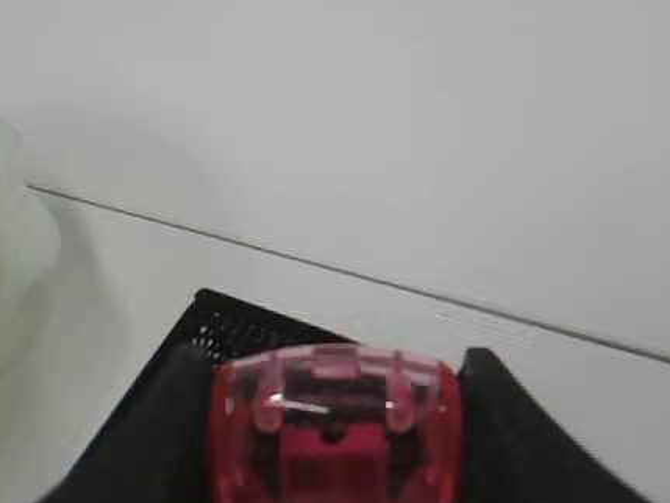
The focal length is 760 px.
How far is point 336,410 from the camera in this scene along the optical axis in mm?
98

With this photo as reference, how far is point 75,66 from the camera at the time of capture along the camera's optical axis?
0.42m

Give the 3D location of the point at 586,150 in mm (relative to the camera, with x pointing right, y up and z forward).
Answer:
(105, 42, 318)

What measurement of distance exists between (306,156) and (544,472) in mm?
271

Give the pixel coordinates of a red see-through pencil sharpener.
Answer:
(336, 486)

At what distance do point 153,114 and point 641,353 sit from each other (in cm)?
25.0

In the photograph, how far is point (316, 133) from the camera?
35.3cm

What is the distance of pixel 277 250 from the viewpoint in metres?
0.31

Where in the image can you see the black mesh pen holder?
(242, 325)

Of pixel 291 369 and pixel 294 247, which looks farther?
pixel 294 247

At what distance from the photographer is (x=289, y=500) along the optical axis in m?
0.10

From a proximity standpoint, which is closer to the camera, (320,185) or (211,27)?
(320,185)

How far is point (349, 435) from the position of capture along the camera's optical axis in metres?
0.10

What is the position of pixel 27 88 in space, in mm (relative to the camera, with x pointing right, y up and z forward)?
(-166, 88, 413)

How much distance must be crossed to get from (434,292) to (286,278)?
5.9 centimetres

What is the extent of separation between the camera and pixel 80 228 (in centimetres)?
33.8

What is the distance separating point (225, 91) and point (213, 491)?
30.5cm

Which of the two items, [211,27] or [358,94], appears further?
[211,27]

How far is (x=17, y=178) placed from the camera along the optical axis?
30.2 cm
